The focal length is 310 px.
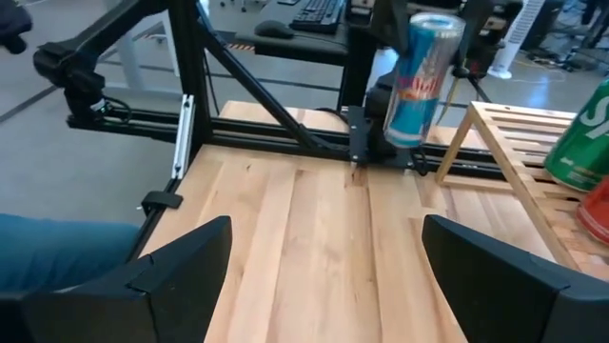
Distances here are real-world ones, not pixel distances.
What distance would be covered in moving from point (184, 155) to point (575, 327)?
56.2cm

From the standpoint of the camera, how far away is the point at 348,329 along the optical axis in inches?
14.77

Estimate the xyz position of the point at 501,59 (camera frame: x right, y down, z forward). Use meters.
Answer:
(2.021, -1.147, 3.069)

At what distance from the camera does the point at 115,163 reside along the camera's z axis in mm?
1724

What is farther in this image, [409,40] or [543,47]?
[543,47]

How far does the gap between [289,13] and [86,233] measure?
3.026 feet

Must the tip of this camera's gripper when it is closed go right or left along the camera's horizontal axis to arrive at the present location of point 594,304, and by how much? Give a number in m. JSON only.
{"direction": "right", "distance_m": 0.038}

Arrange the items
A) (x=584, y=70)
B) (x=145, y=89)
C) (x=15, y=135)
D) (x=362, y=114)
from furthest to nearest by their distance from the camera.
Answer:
(x=584, y=70)
(x=145, y=89)
(x=15, y=135)
(x=362, y=114)

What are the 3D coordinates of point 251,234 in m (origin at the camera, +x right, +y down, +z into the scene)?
(-0.076, 0.093, 0.466)

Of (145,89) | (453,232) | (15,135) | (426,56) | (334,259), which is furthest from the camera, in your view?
(145,89)

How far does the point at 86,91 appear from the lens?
58.8cm

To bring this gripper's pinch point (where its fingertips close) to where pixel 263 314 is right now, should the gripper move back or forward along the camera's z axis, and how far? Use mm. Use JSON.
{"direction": "forward", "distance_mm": 270}

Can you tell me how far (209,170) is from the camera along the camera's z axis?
0.57 metres

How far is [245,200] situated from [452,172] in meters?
0.41

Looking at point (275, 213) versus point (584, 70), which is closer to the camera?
point (275, 213)

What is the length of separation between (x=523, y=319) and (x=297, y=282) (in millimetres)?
374

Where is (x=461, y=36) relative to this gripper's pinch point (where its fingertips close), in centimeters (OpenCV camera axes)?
(14.9, -15.5, 19.5)

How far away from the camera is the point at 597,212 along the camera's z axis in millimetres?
284

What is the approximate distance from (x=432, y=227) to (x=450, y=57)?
0.27 m

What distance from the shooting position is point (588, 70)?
337.8cm

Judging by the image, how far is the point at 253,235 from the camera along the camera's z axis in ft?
1.53

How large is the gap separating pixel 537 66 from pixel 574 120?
3.99m

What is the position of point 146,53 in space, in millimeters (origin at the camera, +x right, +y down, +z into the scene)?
(-1450, -1114, 2847)

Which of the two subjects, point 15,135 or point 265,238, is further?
point 15,135

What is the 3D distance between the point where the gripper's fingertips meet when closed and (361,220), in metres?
0.41

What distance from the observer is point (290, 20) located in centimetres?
100.5

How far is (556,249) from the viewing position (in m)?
0.29
